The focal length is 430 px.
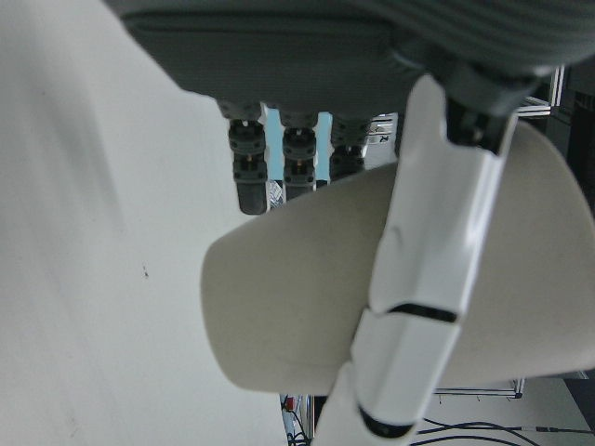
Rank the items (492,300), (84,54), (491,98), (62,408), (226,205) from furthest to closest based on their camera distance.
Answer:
(226,205)
(84,54)
(62,408)
(492,300)
(491,98)

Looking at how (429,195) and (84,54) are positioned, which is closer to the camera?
(429,195)

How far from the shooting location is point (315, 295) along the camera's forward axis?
10.9 cm

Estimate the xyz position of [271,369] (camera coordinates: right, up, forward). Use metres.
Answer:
(-0.007, -0.040, 0.115)

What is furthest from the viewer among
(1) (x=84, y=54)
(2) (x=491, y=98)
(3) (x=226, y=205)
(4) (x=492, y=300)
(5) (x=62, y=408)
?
(3) (x=226, y=205)

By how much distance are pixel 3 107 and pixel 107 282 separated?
12.2cm

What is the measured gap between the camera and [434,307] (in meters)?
0.081

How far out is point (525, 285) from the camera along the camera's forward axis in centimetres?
9.6

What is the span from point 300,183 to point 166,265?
0.196 metres

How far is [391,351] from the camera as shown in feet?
0.274

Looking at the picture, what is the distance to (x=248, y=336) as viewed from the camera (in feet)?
0.374

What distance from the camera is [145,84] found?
0.335m

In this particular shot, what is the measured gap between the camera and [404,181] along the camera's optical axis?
8.2 centimetres

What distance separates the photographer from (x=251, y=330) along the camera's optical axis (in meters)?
0.114

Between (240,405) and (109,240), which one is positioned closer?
(109,240)

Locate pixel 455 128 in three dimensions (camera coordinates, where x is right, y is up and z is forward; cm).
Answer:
(2.7, 1.6, 7.4)

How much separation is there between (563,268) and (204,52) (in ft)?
0.292

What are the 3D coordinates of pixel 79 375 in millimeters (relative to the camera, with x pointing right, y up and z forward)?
(-129, -91, 252)

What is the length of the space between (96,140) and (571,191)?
26.4cm

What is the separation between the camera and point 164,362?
1.151 ft

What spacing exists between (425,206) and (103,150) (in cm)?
25.6

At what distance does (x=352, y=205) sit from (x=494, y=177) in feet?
0.135

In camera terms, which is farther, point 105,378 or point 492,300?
point 105,378
